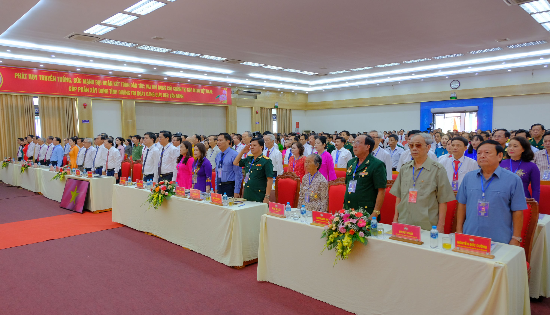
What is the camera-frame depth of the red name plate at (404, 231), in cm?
233.2
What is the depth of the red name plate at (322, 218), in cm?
278.7
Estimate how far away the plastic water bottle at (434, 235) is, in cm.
225.0
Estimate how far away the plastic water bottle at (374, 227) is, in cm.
247.7
